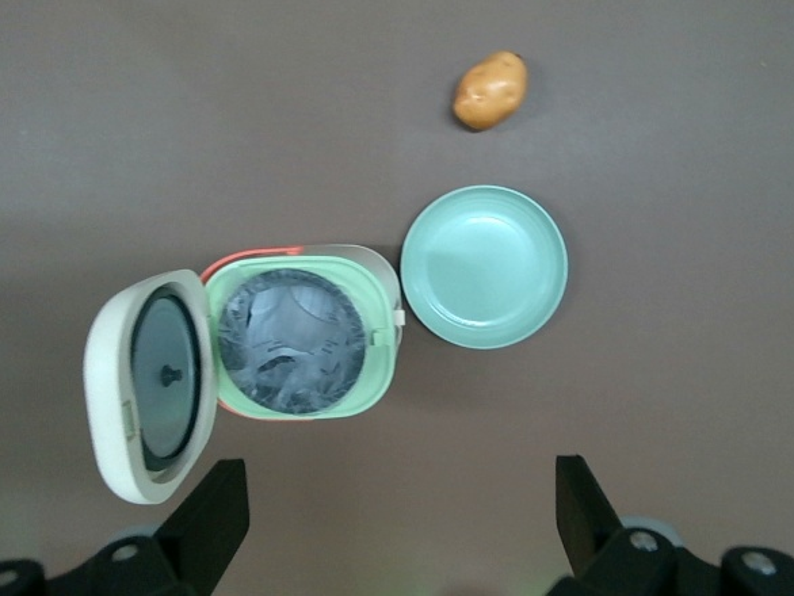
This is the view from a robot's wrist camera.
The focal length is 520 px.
- How far is the cooker located at (291, 339) beyond where the jaws currently end, along the gripper axis?
1) 17.1 centimetres
2) 32.1 centimetres
- 2) 32.1 centimetres
- What lateral offset do the fingertips have to make up to be aligned with the cooker located at (291, 339)?
1) left: 12.8 centimetres
2) right: 12.8 centimetres
- 1) left: 12.8 centimetres
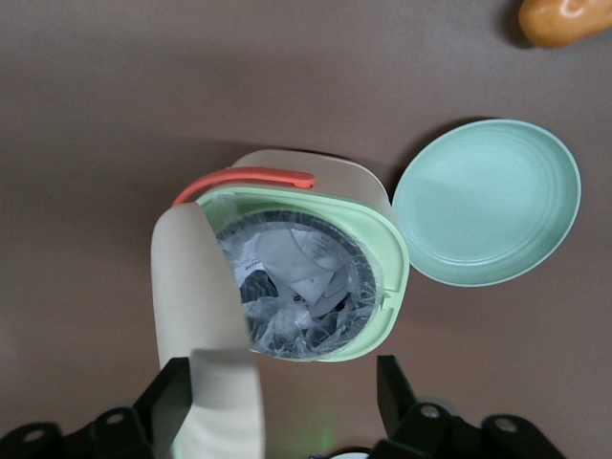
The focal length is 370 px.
- How far is the lid located at (206, 316) beyond where the jaws currently end, along the gripper axis?
1) 1.1 centimetres
2) 2.2 centimetres
- 1) 1.1 centimetres
- What lateral offset do the fingertips have to make up to be aligned with the lid located at (206, 316)?
1) right: 3.7 centimetres
2) left: 3.7 centimetres
- 2) left: 3.7 centimetres
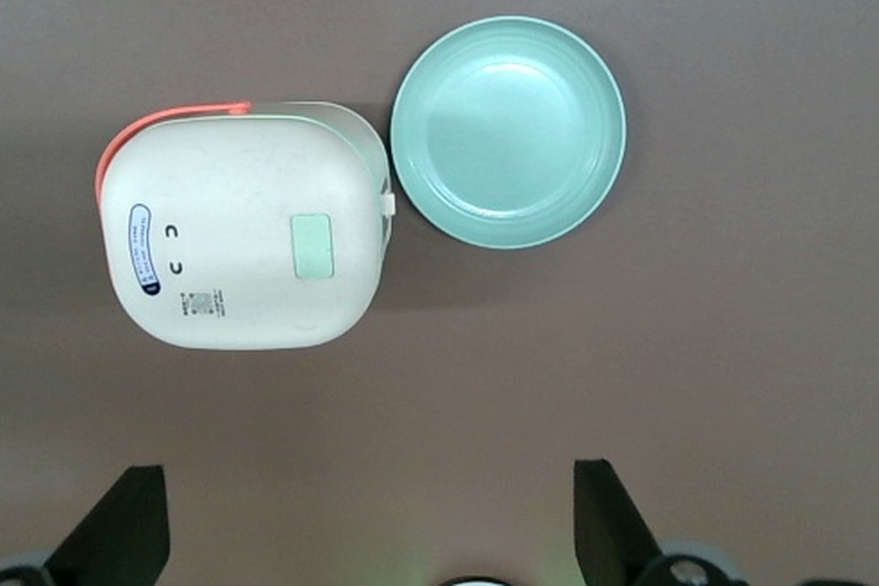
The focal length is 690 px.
- How far is the cooker located at (243, 226) beyond where the jaws currently end, along the gripper axis?
1) 29.9 centimetres
2) 8.5 centimetres
3) 19.7 centimetres
4) 12.9 centimetres
- 1) 29.9 centimetres
- What lateral offset do the fingertips have to make up to be aligned with the cooker located at (243, 226)?
1) right: 10.8 centimetres
2) left: 10.8 centimetres
- 2) left: 10.8 centimetres
